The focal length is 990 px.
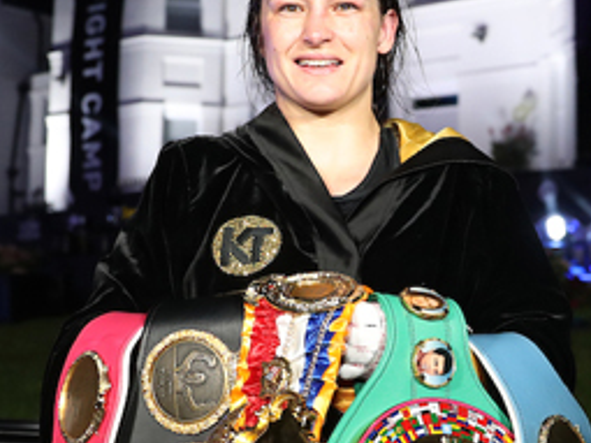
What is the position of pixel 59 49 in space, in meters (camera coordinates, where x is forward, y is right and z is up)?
(31.35, -7.32, 5.28)

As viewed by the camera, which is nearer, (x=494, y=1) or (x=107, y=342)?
(x=107, y=342)

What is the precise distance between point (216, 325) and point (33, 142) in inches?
1323

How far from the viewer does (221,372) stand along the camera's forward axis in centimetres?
129

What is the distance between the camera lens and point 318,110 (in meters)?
1.77

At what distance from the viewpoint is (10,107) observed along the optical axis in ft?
112

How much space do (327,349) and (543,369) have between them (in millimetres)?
350

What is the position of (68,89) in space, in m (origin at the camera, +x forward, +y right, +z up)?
(31.00, -6.97, 4.03)

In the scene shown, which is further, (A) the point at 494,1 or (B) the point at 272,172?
(A) the point at 494,1

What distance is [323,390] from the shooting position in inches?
49.5

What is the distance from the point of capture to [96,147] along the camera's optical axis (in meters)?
29.6

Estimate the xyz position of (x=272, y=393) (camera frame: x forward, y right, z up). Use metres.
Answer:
(1.22, -0.03, -0.21)

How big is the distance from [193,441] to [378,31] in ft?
2.77

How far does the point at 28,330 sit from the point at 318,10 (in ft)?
39.2

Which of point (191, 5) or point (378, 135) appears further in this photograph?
point (191, 5)

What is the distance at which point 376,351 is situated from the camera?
130 cm

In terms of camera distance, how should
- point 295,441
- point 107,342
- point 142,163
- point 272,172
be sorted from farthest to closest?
1. point 142,163
2. point 272,172
3. point 107,342
4. point 295,441

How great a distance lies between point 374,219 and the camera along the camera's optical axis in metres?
1.68

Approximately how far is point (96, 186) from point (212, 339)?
93.7 feet

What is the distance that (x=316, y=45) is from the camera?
5.59 ft

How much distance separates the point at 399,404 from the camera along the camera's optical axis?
1.25 metres

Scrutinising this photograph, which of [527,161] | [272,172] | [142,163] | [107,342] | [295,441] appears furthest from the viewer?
[142,163]

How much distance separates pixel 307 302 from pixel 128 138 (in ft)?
94.7
